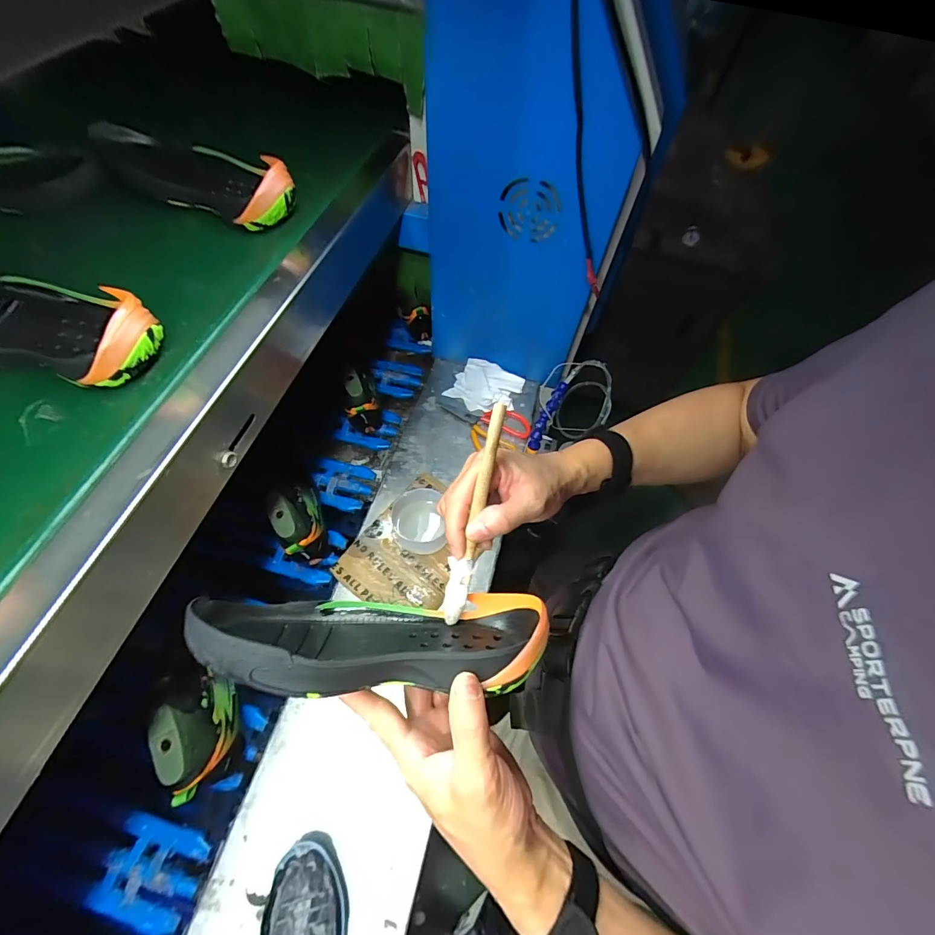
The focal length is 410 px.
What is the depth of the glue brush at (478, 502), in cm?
32.4
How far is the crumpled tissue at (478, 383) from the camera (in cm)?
87.2
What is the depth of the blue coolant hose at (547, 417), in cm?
77.1
